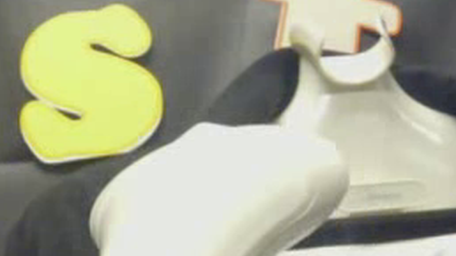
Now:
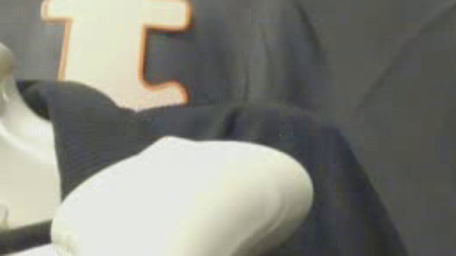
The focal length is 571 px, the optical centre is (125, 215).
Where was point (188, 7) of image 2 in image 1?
[401, 14]
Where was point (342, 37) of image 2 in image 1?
out of view
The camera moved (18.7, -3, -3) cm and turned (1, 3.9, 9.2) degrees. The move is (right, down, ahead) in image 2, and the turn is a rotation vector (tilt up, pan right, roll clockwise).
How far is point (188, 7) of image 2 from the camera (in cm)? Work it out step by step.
Match in image 1: (401, 14)
Lens distortion: too large to triangulate
Depth by eye ~ 70.8 cm
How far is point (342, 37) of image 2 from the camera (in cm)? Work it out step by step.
Match in image 1: out of view, so can't triangulate
Depth by eye ~ 57.0 cm
